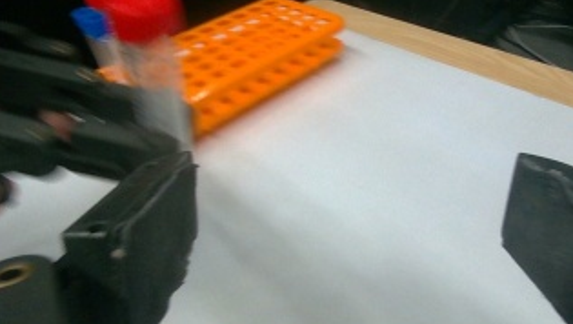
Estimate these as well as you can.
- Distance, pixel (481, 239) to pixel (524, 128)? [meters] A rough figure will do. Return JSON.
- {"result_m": 0.13}
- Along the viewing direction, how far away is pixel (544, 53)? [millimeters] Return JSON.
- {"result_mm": 1518}
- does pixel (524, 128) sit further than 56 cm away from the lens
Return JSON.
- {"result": false}
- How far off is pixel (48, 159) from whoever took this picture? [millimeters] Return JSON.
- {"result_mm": 145}
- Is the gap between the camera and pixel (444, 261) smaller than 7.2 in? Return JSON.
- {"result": false}
